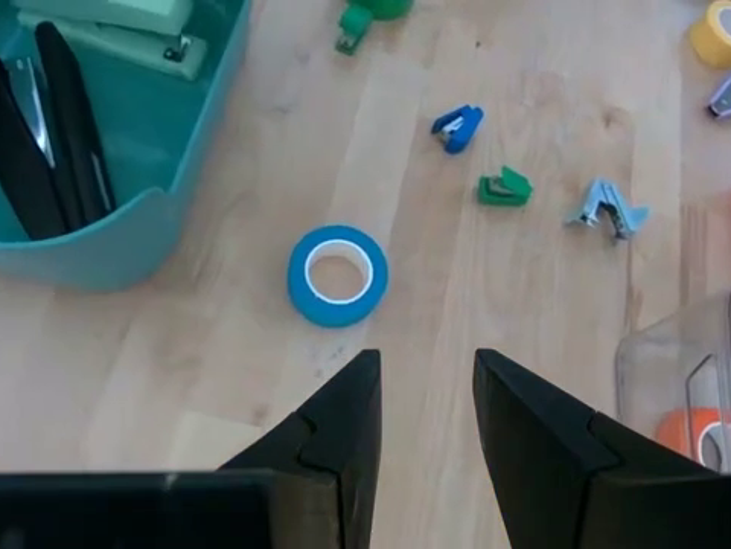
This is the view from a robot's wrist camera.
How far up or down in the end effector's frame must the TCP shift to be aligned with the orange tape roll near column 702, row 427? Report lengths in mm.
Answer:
Move the gripper 150 millimeters down.
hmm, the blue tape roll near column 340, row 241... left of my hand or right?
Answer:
Left, judging by the image.
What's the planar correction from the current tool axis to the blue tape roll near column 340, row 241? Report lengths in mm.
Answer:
It's 36 millimeters left and 29 millimeters down in the gripper's frame.
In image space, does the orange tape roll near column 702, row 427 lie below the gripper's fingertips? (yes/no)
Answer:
Yes.
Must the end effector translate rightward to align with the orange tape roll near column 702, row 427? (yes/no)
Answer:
Yes
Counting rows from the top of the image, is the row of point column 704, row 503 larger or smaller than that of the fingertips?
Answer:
The row number is larger for point column 704, row 503.
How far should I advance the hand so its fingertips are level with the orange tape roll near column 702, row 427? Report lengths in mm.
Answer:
179 millimeters ahead.
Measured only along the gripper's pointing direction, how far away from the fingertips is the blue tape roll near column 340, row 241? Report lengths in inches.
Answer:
That'd be 8.1 inches.
